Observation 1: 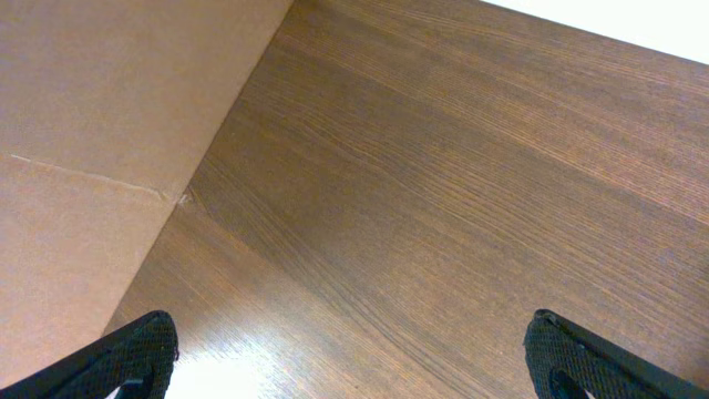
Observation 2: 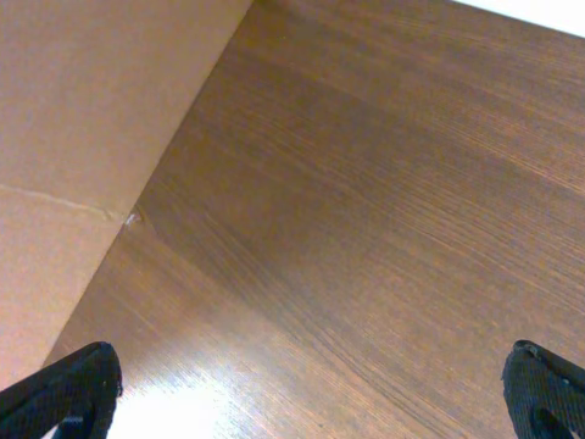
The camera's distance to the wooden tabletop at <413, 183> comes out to 0.419 m.
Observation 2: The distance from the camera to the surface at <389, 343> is 0.398 m.
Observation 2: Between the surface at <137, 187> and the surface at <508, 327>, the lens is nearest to the surface at <508, 327>.
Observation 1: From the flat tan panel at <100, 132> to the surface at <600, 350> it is 0.497 m.
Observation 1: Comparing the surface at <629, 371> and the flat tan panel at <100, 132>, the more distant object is the flat tan panel at <100, 132>.
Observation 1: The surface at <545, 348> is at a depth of 0.087 m.
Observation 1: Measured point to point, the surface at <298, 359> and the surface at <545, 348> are 0.400 m apart.
